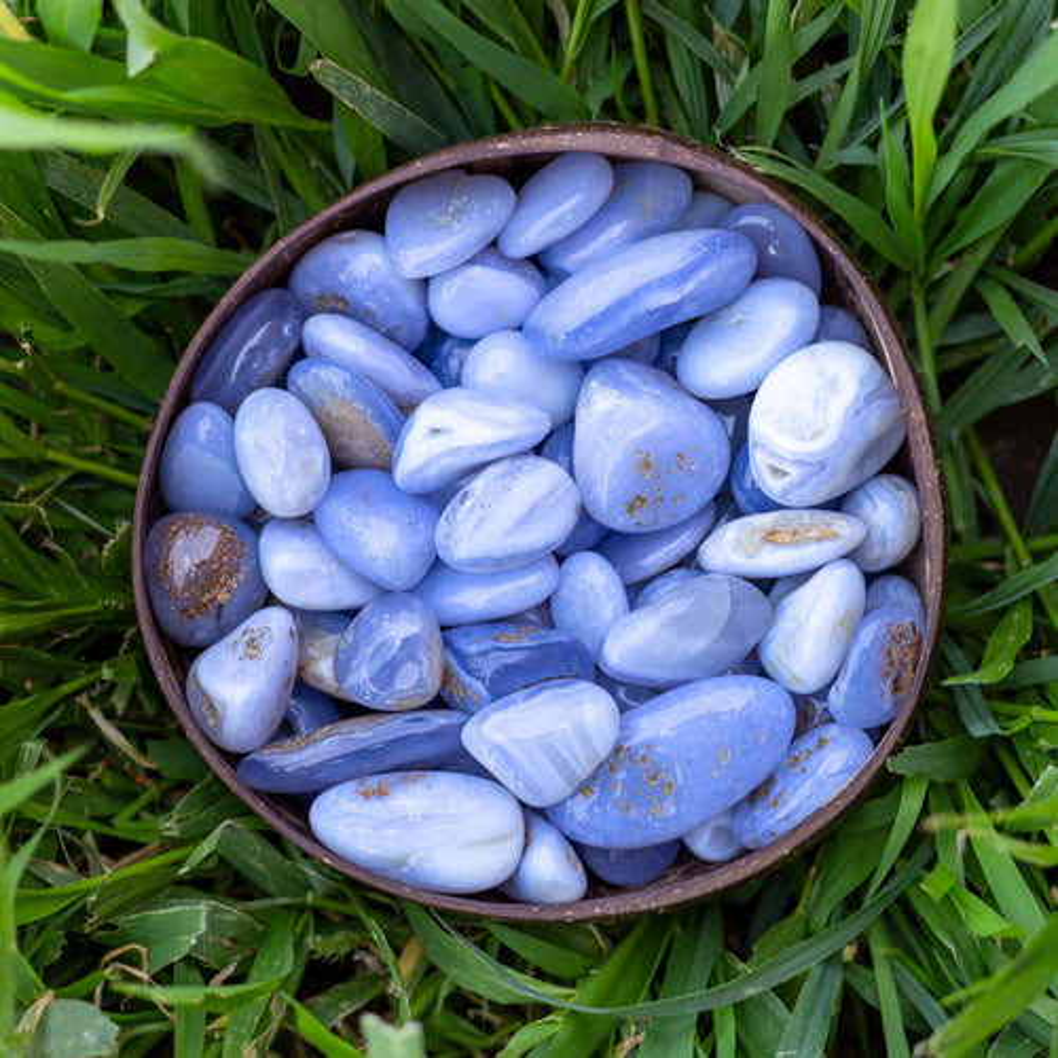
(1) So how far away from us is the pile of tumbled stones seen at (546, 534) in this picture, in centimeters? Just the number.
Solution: 29.3
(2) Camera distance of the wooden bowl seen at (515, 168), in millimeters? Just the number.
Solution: 303
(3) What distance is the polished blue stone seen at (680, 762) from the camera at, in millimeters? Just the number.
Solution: 290
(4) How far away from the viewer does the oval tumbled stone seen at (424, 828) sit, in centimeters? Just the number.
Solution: 28.8
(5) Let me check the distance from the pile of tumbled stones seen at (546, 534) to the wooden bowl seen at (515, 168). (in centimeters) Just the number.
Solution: 6.1
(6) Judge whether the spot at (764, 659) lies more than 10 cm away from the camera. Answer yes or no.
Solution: Yes
